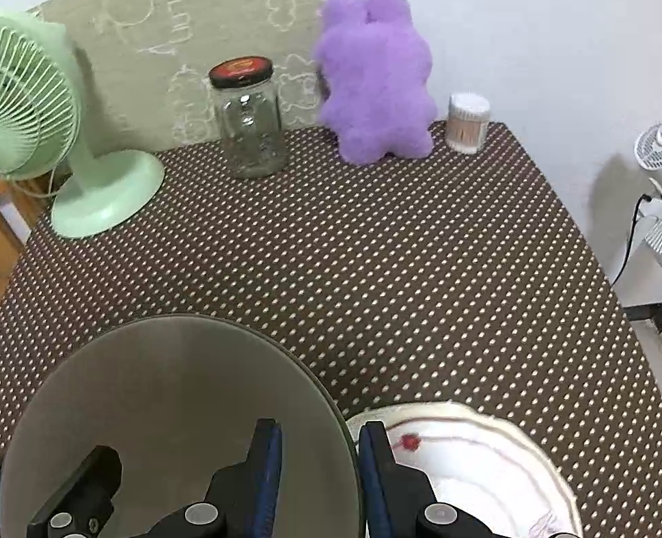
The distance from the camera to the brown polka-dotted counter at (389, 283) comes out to 378 millimeters.
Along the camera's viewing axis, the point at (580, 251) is 401 millimeters out.
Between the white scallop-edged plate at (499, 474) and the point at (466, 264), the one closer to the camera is the white scallop-edged plate at (499, 474).
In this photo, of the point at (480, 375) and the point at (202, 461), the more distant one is the point at (480, 375).
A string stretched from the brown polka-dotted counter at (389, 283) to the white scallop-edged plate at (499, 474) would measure 199 millimeters.
